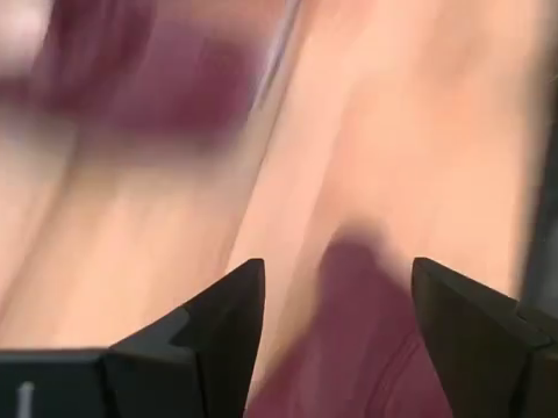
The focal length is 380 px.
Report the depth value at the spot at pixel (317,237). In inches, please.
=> ~11.8 in
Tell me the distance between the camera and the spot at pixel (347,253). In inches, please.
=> ~11.6 in
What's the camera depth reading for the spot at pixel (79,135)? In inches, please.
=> ~12.7 in
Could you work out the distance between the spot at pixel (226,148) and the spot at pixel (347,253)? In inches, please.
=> ~5.3 in
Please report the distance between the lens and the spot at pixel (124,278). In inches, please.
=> ~11.5 in
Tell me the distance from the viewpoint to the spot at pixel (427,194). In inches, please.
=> ~12.2 in
